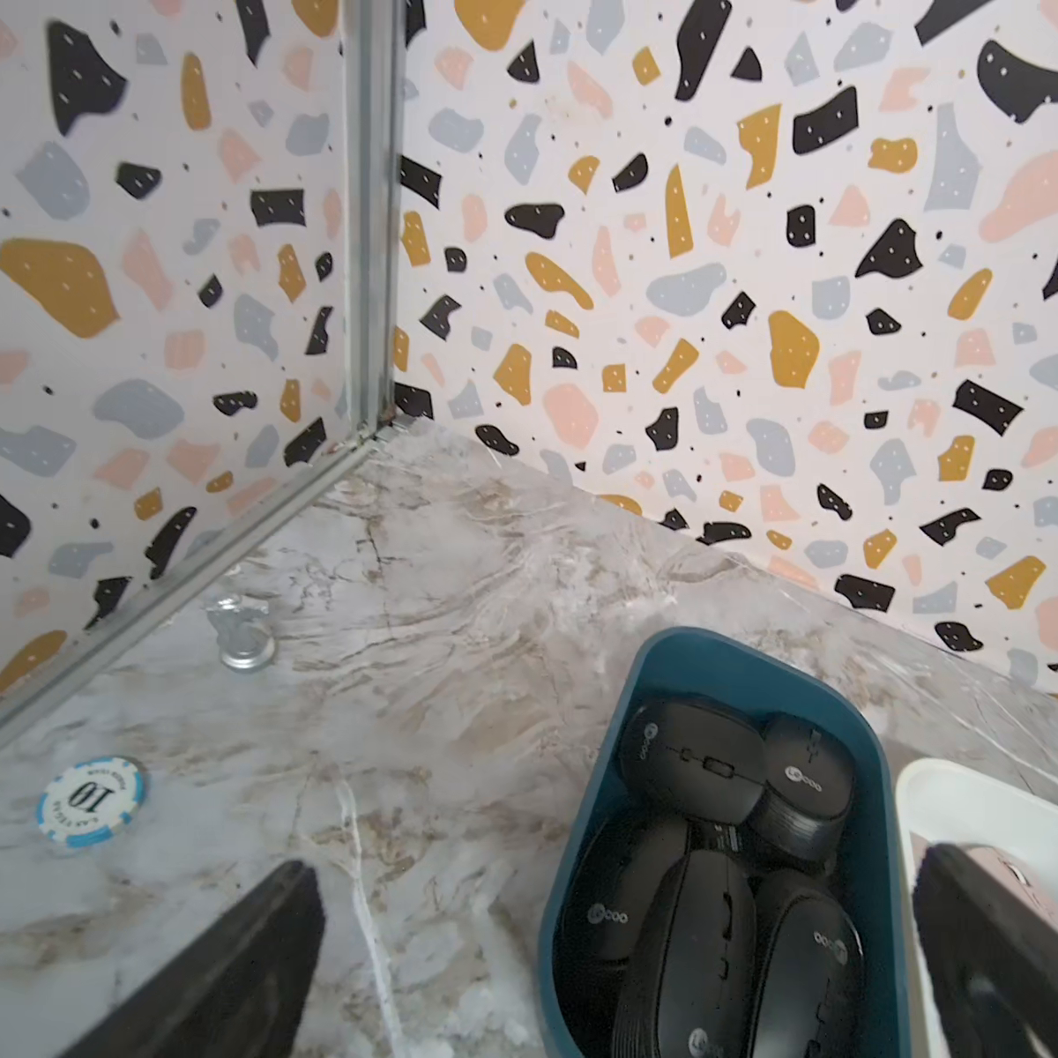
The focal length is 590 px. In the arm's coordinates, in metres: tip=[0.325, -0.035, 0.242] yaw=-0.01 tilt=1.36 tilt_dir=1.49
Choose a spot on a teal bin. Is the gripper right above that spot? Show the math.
Teal bin: pixel (690, 659)
Where the gripper would land: below the picture
Gap right in the picture: about 0.115 m
Gap up in the picture: about 0.222 m
Picture right, in the arm's axes = (cos(yaw), sin(yaw)) = (cos(-0.01), sin(-0.01)) = (1.000, -0.010)
Picture up, in the arm's axes = (-sin(yaw), cos(yaw)) = (0.010, 1.000)
Move = gap right * picture right + gap up * picture up = 0.115 * (1.000, -0.010) + 0.222 * (0.010, 1.000) = (0.117, 0.221) m
Target = tip + move = (0.325, -0.035) + (0.117, 0.221) = (0.442, 0.186) m
Length of the move = sqrt(0.117^2 + 0.221^2) = 0.250 m
Lined up (within 0.02 m)? 0.250 >= 0.02, so no
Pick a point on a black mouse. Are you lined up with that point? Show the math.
Black mouse: pixel (684, 1004)
Where the gripper would land: below the picture
Gap right in the picture: about 0.082 m
Gap up in the picture: about 0.033 m
Picture right, in the arm's axes = (cos(yaw), sin(yaw)) = (cos(-0.01), sin(-0.01)) = (1.000, -0.010)
Picture up, in the arm's axes = (-sin(yaw), cos(yaw)) = (0.010, 1.000)
Move = gap right * picture right + gap up * picture up = 0.082 * (1.000, -0.010) + 0.033 * (0.010, 1.000) = (0.082, 0.032) m
Target = tip + move = (0.325, -0.035) + (0.082, 0.032) = (0.407, -0.003) m
Length of the move = sqrt(0.082^2 + 0.032^2) = 0.088 m
Lined up (within 0.02 m)? 0.088 >= 0.02, so no
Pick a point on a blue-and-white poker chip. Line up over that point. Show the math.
Blue-and-white poker chip: pixel (97, 795)
Where the gripper would land: below the picture
Gap right in the picture: about -0.189 m
Gap up in the picture: about 0.112 m
Picture right, in the arm's axes = (cos(yaw), sin(yaw)) = (cos(-0.01), sin(-0.01)) = (1.000, -0.010)
Picture up, in the arm's axes = (-sin(yaw), cos(yaw)) = (0.010, 1.000)
Move = gap right * picture right + gap up * picture up = -0.189 * (1.000, -0.010) + 0.112 * (0.010, 1.000) = (-0.188, 0.114) m
Target = tip + move = (0.325, -0.035) + (-0.188, 0.114) = (0.137, 0.079) m
Length of the move = sqrt((-0.188)^2 + 0.114^2) = 0.220 m
Lined up to begin with (within 0.02 m)? 0.220 >= 0.02, so no
